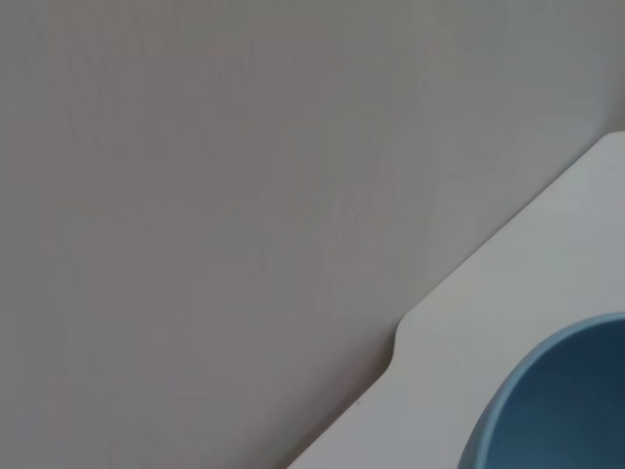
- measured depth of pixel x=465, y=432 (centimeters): 38.1
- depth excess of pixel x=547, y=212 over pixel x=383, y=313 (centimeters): 11.5
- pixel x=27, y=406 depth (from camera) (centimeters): 26.0
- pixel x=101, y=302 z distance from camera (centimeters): 26.9
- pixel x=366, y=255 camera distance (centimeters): 40.6
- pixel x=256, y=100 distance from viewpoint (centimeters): 29.7
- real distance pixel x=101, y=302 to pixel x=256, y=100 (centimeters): 11.9
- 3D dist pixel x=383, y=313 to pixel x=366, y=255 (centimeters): 6.0
